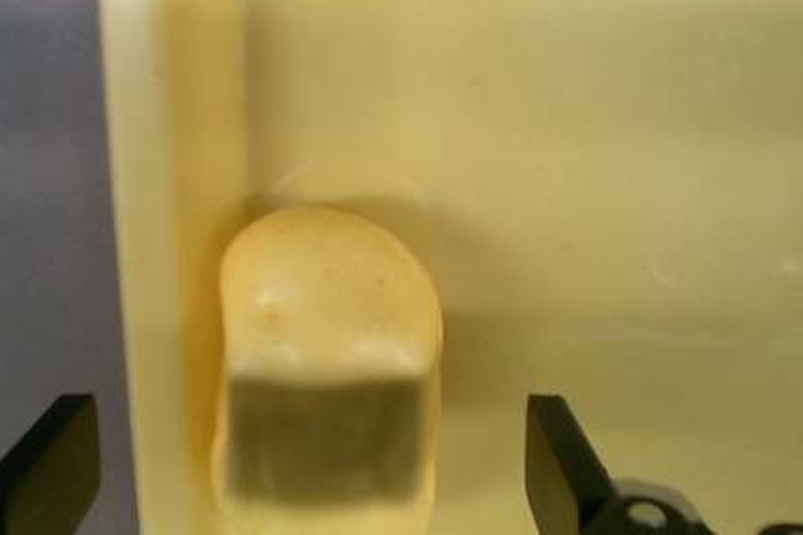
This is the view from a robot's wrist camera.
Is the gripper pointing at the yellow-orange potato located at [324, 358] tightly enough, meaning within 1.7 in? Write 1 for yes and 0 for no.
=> 1
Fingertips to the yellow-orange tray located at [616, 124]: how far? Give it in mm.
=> 107 mm
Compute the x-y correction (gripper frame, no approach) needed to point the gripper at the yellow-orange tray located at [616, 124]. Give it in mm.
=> right by 75 mm, up by 72 mm
